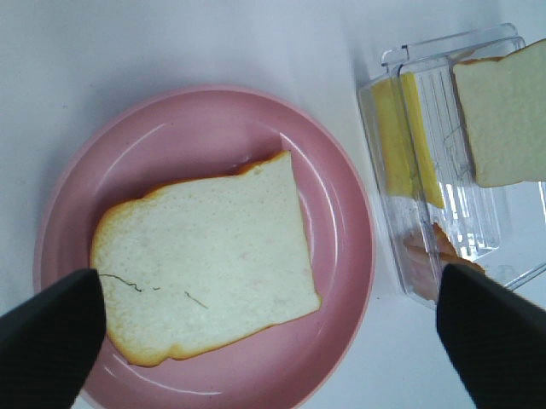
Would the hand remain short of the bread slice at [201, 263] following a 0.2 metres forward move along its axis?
No.

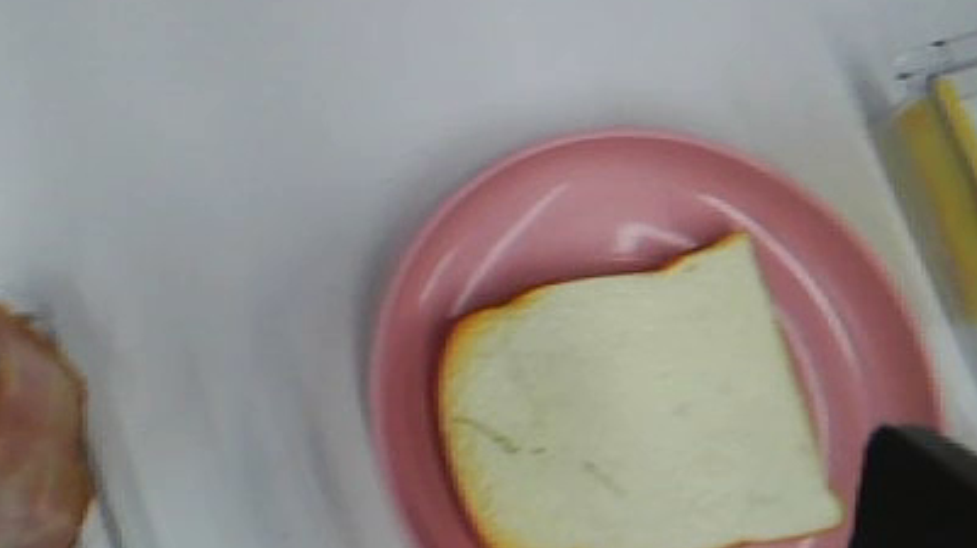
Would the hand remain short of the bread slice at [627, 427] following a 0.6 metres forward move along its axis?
No.

